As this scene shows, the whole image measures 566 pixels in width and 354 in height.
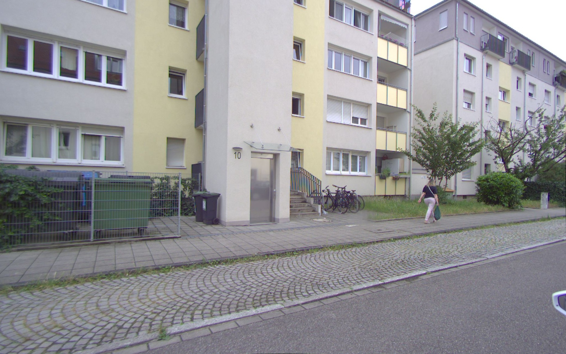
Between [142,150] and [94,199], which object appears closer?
[94,199]

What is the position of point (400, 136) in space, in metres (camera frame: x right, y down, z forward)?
(7.67, -2.73, 19.33)

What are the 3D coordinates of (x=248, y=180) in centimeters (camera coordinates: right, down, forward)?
(-118, 5, 948)

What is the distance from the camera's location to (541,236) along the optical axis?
8.69 metres

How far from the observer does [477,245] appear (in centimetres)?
734

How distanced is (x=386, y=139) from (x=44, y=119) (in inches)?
672

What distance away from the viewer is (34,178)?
5.68 metres

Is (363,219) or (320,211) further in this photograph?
(320,211)

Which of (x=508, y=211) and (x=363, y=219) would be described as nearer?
(x=363, y=219)

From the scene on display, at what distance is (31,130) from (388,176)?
1779 centimetres

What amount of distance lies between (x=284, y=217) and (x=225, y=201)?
84.8 inches

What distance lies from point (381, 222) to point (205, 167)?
21.5 feet

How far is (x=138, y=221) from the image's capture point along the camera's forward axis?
6.77 meters

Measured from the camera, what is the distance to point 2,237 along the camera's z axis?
18.1 ft

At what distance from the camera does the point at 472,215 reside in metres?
12.8

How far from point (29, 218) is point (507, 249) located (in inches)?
409

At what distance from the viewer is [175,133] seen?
1184cm

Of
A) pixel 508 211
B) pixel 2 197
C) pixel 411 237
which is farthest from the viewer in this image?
pixel 508 211

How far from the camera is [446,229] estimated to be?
943 centimetres

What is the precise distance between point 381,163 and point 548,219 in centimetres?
939

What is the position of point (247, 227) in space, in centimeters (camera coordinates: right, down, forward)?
(-111, 135, 851)

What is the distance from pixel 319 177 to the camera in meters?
15.7

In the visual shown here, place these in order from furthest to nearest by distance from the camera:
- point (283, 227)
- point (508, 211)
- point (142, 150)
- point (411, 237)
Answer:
point (508, 211)
point (142, 150)
point (283, 227)
point (411, 237)
